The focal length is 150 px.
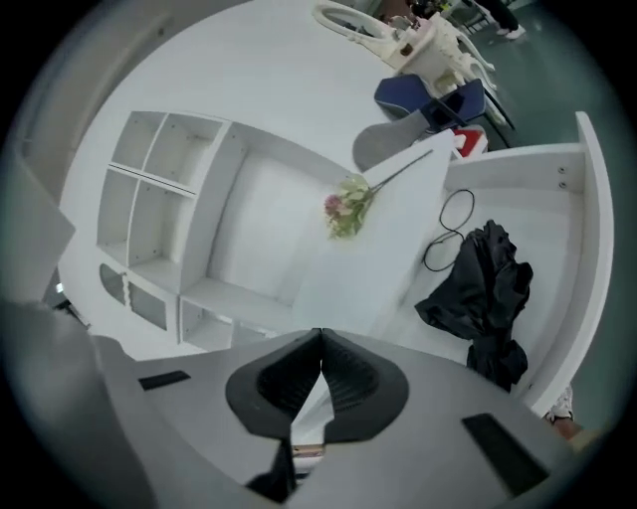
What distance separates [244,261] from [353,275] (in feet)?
2.024

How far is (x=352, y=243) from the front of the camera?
15.85 inches

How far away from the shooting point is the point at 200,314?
2.303 feet

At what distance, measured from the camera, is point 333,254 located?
0.497 m

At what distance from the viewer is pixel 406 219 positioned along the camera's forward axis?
0.245 metres

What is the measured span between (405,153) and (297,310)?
0.717 metres

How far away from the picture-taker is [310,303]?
0.558 meters

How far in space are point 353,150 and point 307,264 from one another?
66.9 cm

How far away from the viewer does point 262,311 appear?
65.7 centimetres

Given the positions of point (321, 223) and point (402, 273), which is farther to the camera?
point (321, 223)

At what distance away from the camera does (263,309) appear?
676 mm

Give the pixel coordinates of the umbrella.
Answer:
[485, 299]

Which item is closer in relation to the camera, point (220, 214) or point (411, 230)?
point (411, 230)

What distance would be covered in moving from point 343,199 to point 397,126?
67.6cm

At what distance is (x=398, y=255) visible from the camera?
0.240 meters

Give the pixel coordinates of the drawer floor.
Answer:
[552,250]

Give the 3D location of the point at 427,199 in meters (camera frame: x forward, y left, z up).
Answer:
(0.208, -0.175, 0.093)

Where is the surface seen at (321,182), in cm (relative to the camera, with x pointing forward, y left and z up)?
(71.6, -0.6, 37.2)
